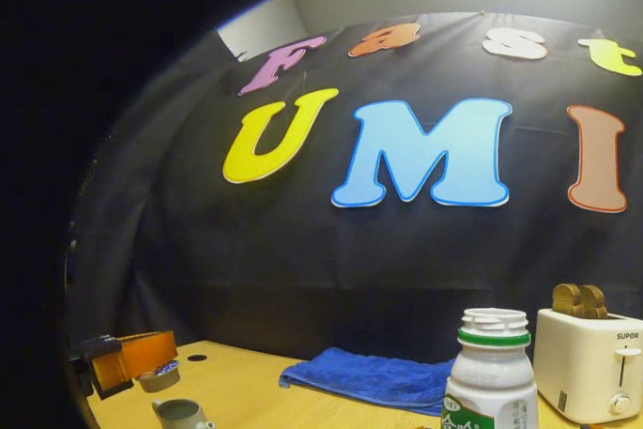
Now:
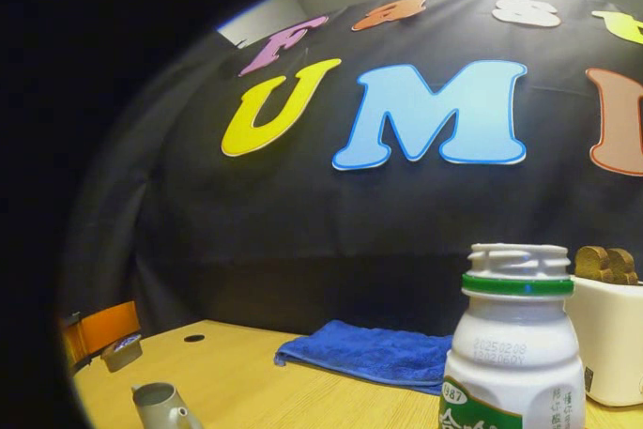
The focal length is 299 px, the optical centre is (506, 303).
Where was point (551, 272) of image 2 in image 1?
[513, 331]
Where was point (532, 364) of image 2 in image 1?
[501, 386]
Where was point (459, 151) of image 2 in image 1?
[448, 193]
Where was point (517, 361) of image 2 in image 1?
[491, 384]
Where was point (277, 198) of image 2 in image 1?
[278, 229]
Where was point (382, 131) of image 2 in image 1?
[378, 170]
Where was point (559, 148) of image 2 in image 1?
[540, 188]
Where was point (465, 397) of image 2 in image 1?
[458, 406]
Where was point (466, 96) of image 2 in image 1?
[455, 136]
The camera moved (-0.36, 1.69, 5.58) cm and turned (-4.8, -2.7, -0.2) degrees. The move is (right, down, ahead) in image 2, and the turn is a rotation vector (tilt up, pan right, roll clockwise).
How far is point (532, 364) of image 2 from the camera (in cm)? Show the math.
In image 1: (501, 386)
Lens distortion: too large to triangulate
Depth by eye ~ 9.0 cm
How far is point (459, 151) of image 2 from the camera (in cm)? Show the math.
In image 1: (448, 193)
Lens distortion: too large to triangulate
Depth by eye ~ 45.8 cm
